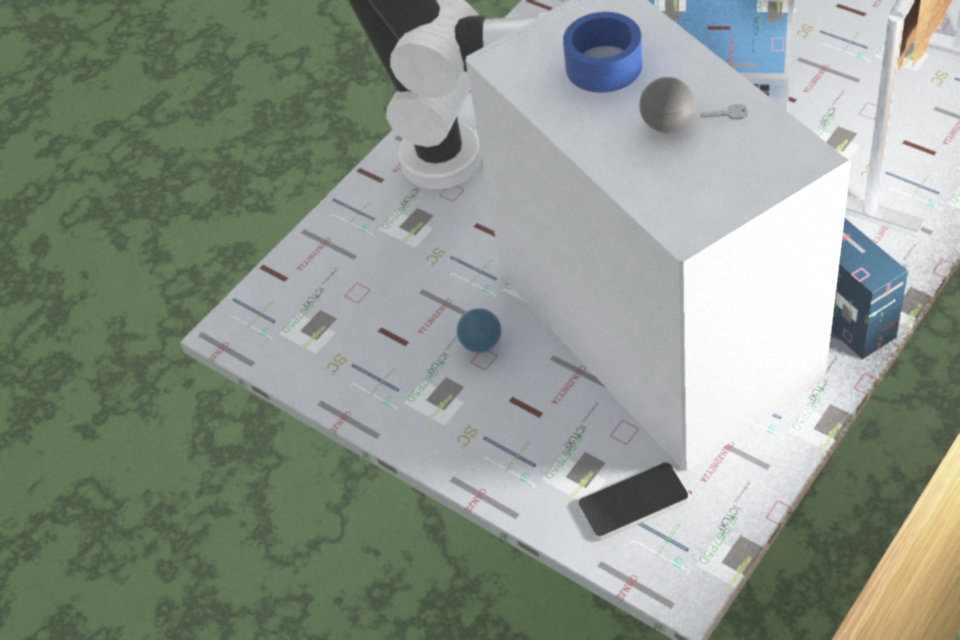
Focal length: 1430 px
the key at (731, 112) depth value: 1.76 m
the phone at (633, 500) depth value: 1.94 m
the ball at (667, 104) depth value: 1.70 m
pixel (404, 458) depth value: 2.03 m
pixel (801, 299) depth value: 1.84 m
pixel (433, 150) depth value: 2.32 m
